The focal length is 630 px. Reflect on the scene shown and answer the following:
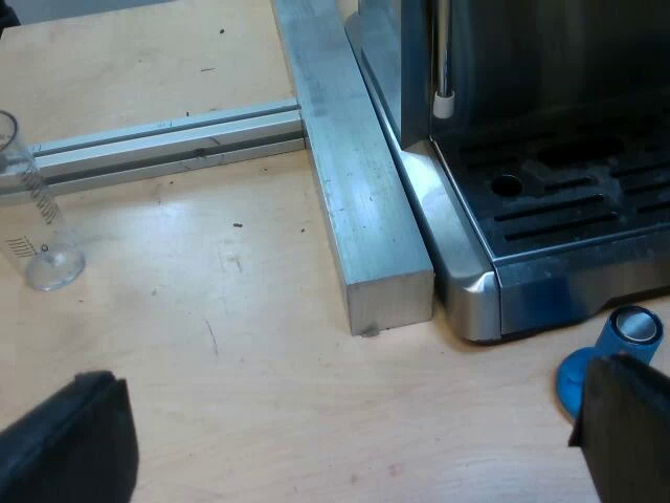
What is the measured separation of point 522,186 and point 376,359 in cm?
13.7

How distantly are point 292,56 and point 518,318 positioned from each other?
0.28m

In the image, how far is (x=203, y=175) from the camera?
1.635 feet

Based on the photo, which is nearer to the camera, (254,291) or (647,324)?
(647,324)

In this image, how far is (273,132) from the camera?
49.3 cm

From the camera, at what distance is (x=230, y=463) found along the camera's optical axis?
0.35 m

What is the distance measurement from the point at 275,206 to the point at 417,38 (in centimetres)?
16.3

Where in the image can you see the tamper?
(618, 351)

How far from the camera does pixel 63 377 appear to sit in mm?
390

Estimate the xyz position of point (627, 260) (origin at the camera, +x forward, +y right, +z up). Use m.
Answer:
(0.350, 0.155, 0.004)

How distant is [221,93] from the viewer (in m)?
0.57

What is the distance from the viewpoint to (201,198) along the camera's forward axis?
48.2cm

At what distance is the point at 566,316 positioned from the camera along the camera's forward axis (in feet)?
1.22

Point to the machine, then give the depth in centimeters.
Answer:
[503, 52], 38.7 centimeters

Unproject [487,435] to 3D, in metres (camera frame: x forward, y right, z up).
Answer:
(0.344, 0.078, -0.091)

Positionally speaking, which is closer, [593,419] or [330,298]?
[593,419]

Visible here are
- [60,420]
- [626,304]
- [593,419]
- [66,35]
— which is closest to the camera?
[60,420]

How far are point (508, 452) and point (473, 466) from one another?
20 millimetres

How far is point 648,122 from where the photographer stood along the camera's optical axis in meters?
0.41
